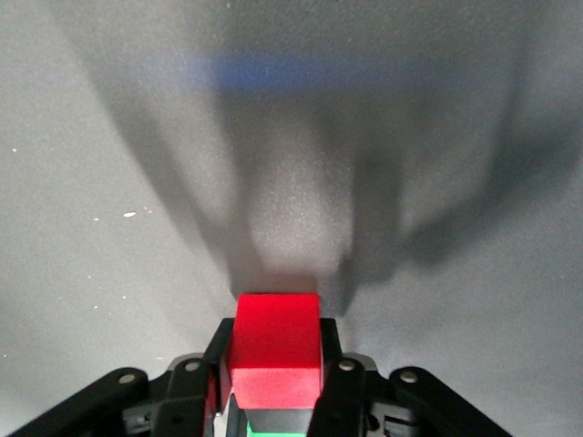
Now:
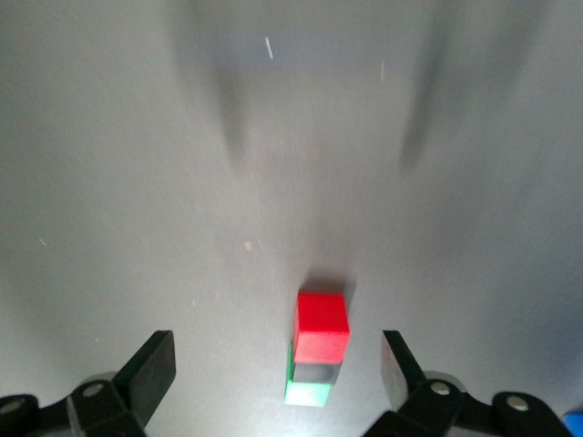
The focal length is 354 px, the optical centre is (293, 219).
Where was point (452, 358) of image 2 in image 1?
[523, 385]
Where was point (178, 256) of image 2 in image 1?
[33, 236]
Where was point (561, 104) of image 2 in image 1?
out of view
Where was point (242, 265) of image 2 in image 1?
[136, 247]
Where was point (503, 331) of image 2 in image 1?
out of view
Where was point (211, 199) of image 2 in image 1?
[23, 125]
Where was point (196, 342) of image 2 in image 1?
[128, 359]
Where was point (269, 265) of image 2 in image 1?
[179, 245]
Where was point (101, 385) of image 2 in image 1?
on the gripper
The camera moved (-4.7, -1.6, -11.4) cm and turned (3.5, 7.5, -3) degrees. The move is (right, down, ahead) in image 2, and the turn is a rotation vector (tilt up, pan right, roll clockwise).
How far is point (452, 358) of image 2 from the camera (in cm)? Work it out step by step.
Same point in image 1: (523, 385)
Lens distortion: small
Without the rotation = (523, 385) rotated by (-3.5, -7.5, 3) degrees = (459, 409)
Disparity in y = 409 - 358 = 51 px
Pixels from centre = 409 - 219 = 190 px
Depth = (focal length * move down - pixels from centre * move ahead) / disparity = (354 * (-1.6) - 190 * (-11.4)) / 51 = (-566.4 - (-2166)) / 51 = 1599.6 / 51 = 31.4 cm
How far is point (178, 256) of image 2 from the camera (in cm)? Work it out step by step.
Same point in image 1: (33, 236)
Lens distortion: small
Without the rotation = (33, 236) rotated by (-3.5, -7.5, 3) degrees = (-49, 244)
Disparity in x = -49 - 178 = -227 px
Pixels from centre = -49 - 293 = -342 px
Depth = (focal length * move right - pixels from centre * move ahead) / disparity = (354 * (-4.7) - (-342) * (-11.4)) / (-227) = (-1663.8 - 3898.8) / (-227) = -5562.6 / (-227) = 24.5 cm
